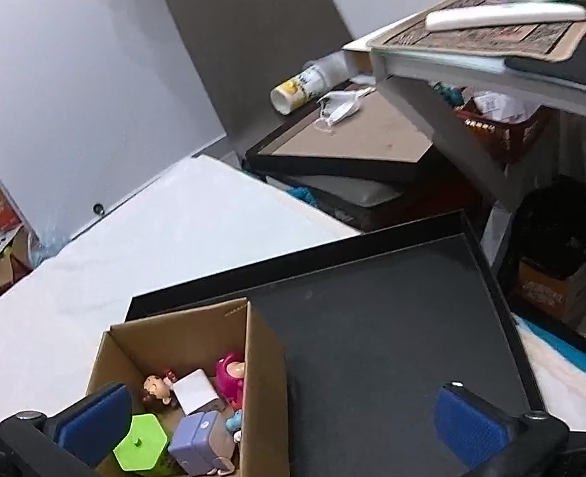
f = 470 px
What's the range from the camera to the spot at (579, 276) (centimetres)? 74.8 cm.
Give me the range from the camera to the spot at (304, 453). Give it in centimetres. 39.4 cm.
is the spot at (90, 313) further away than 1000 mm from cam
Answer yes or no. No.
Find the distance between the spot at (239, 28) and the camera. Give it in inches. 38.7 in.
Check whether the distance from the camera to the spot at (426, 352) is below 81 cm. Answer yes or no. Yes.
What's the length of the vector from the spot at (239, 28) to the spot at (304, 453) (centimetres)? 89.5 cm.
